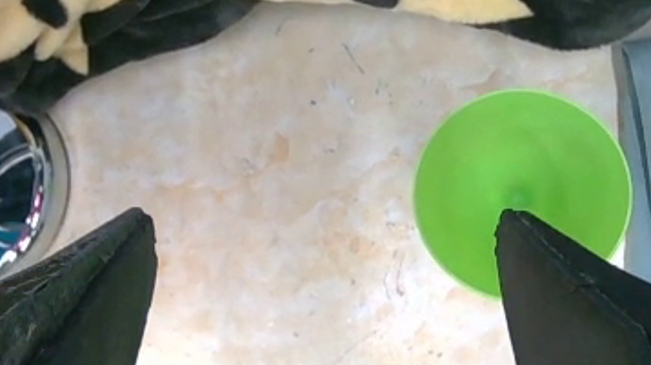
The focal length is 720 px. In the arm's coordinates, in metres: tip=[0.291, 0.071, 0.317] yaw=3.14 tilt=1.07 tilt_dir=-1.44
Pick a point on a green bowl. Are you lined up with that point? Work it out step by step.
Green bowl: pixel (531, 151)
Going straight down, the gripper lands at: (415, 239)
Offset right in the picture ≈ 0.047 m
Offset up in the picture ≈ 0.034 m
Picture right, in the arm's axes = (cos(yaw), sin(yaw)) = (cos(3.14), sin(3.14)) = (-1.000, 0.002)
Picture up, in the arm's axes = (-sin(yaw), cos(yaw)) = (-0.002, -1.000)
Move = offset right × picture right + offset up × picture up = 0.047 × (-1.000, 0.002) + 0.034 × (-0.002, -1.000) = (-0.047, -0.034) m
Goal = tip + move = (0.291, 0.071) + (-0.047, -0.034) = (0.244, 0.037) m
Length of the move = √((-0.047)² + (-0.034)²) = 0.058 m
Lined up (within 0.02 m)? 0.058 ≥ 0.02, so no
